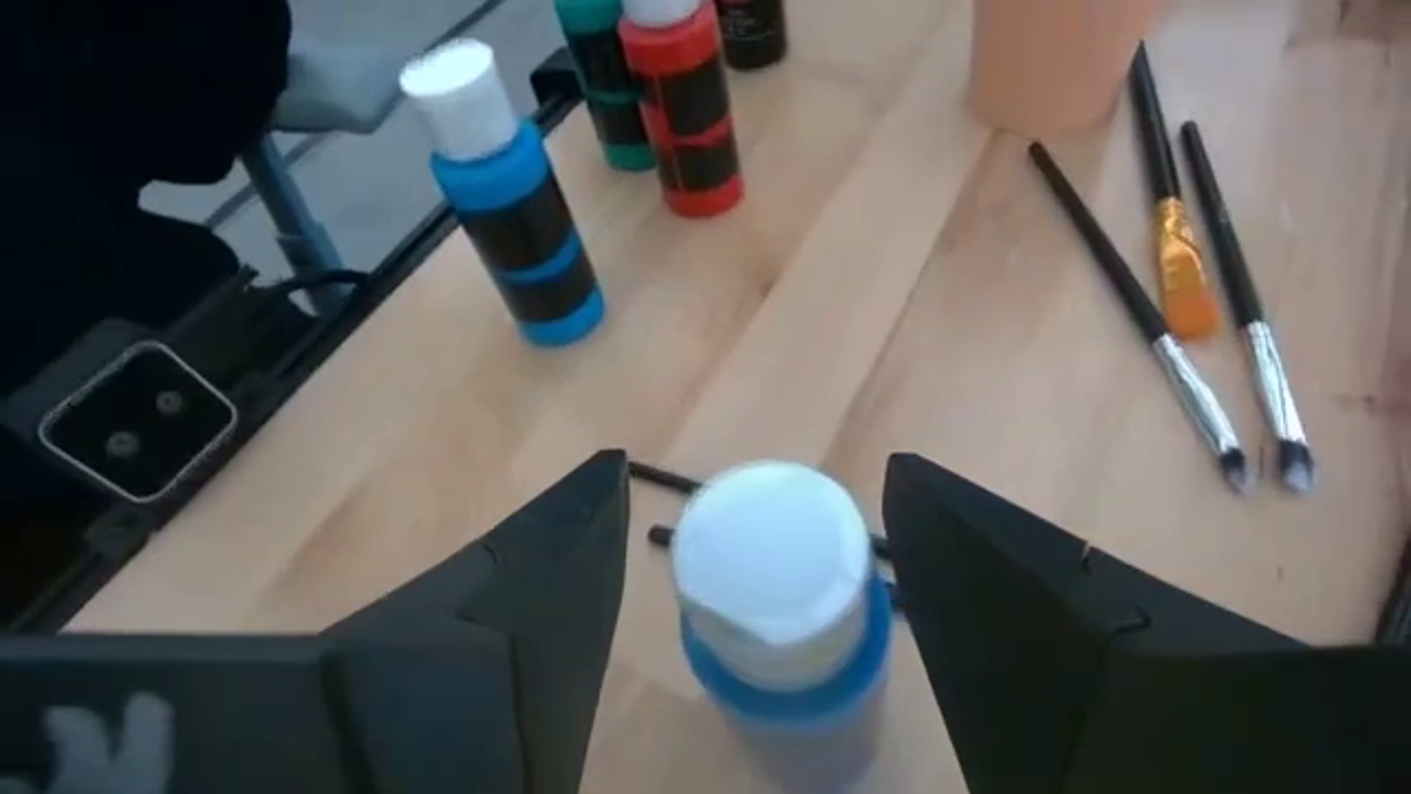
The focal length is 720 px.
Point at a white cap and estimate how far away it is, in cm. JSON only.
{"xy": [453, 87], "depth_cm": 19.1}
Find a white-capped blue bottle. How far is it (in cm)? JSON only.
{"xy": [492, 166], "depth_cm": 20.6}
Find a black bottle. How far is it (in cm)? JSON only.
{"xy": [766, 45], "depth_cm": 33.8}
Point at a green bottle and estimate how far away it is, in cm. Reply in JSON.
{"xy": [609, 87], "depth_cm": 28.1}
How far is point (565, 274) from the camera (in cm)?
24.1
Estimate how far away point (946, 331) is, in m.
0.23
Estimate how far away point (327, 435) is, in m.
0.26
